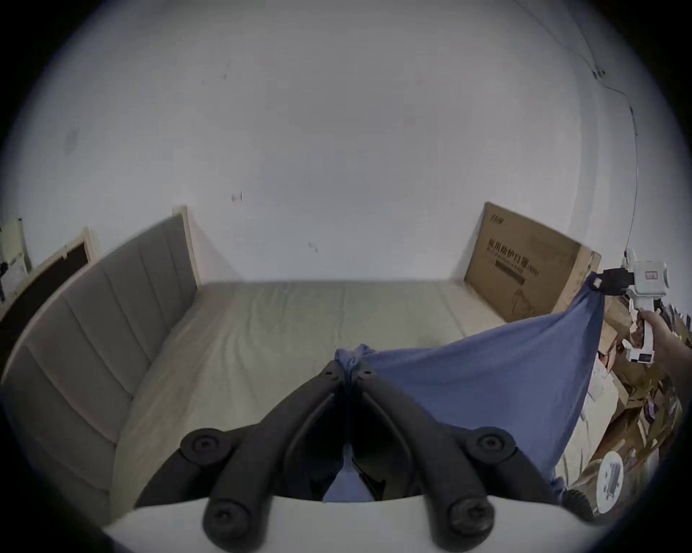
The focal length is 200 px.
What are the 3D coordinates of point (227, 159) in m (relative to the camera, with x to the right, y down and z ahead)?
(-0.481, -0.479, 0.652)

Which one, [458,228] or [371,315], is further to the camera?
[458,228]

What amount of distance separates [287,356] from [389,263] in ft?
2.179

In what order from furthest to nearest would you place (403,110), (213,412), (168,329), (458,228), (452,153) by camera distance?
(458,228) → (452,153) → (403,110) → (168,329) → (213,412)

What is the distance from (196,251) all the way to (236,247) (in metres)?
0.216

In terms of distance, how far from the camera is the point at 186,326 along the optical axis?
598 mm

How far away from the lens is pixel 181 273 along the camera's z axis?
2.246 feet

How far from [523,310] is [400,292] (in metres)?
0.622

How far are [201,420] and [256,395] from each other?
16.5 centimetres

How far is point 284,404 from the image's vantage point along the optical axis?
0.068 m

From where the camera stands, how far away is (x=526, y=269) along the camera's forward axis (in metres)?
0.710

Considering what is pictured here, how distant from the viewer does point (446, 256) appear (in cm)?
105.5

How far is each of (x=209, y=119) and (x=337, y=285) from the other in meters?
0.946

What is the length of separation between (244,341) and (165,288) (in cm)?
37.5

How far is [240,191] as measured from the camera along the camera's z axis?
0.730m

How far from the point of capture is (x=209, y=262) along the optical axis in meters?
0.843

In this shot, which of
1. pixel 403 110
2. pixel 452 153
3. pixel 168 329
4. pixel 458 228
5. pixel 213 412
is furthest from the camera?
pixel 458 228

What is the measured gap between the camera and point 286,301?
2.656 feet

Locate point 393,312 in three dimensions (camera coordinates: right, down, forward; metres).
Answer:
(0.191, 0.142, 0.812)

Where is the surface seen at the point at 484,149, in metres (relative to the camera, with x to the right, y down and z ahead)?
(0.724, -0.674, 0.774)

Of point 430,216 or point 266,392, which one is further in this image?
point 430,216

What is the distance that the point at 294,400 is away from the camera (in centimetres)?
7.2

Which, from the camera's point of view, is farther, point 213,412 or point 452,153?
point 452,153
